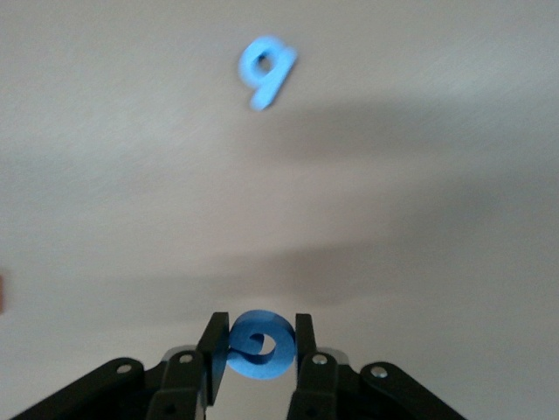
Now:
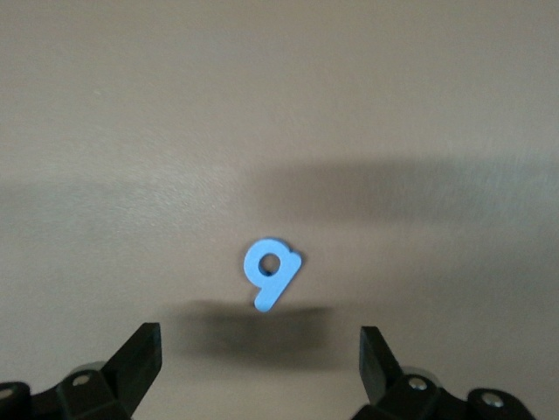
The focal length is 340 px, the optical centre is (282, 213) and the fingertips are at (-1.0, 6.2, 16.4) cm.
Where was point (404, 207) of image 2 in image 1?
out of view
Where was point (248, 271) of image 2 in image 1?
[244, 75]
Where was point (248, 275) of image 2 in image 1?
[243, 80]
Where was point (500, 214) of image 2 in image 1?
out of view
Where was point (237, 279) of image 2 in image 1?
[234, 85]
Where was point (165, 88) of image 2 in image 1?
out of view
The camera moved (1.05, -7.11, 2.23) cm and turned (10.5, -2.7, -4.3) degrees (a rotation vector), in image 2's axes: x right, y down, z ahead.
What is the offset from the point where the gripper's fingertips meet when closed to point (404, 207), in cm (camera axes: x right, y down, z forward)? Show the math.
Same point in image 1: out of view, so can't triangulate
Depth by eye ≈ 16.8 cm
Right of the camera = (x - centre x) × depth / focal length = (404 - 282) × 16.8 / 340 = 6.0 cm
Down from the camera = (y - centre y) × depth / focal length = (207 - 213) × 16.8 / 340 = -0.3 cm
From the fingertips = (right, down, depth) - fingertips = (6.0, -0.3, 16.8) - (-1.0, 6.2, 16.4) = (7.0, -6.5, 0.4) cm
Between the fingers? no
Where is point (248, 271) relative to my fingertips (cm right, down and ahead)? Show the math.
Same point in image 1: (244, 75)
Lens distortion: small
Without the rotation = (244, 75) rotated by (-10.5, 2.7, 4.3) degrees = (269, 142)
Parallax in y = 142 - 271 = -129 px
Pixels from centre = 142 - 213 = -71 px
Depth = (focal length × move down - pixels from centre × move ahead) / parallax = (340 × (-7.11) - (-71) × 2.23) / (-129) = (-2417.4 - (-158.33)) / (-129) = -2259.07 / (-129) = 17.5 cm
Right of the camera = (x - centre x) × depth / focal length = (248 - 282) × 17.5 / 340 = -1.8 cm
Down from the camera = (y - centre y) × depth / focal length = (271 - 213) × 17.5 / 340 = 3.0 cm
From the fingertips = (right, down, depth) - fingertips = (-1.8, 3.0, 17.5) - (-1.0, 6.2, 16.4) = (-0.8, -3.2, 1.1) cm
Between the fingers? no
